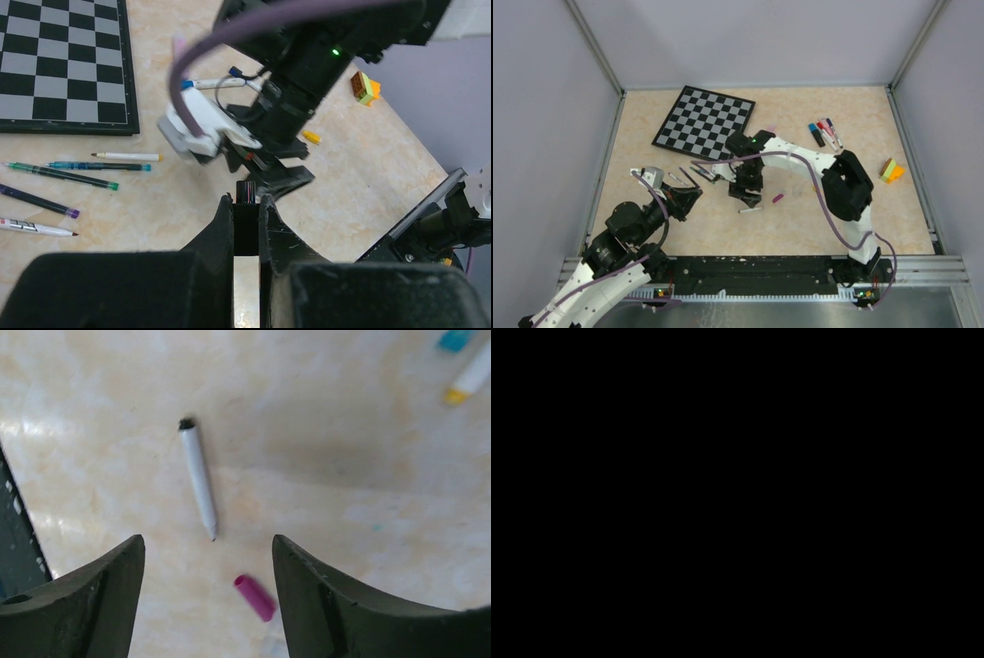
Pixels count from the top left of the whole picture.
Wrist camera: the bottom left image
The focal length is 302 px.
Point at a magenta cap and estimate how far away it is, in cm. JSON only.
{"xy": [254, 598], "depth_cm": 22.4}
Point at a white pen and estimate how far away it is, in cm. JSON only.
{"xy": [198, 476], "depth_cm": 19.0}
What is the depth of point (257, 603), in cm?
22.5
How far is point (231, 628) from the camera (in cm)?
26.2
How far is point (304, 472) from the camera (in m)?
0.175
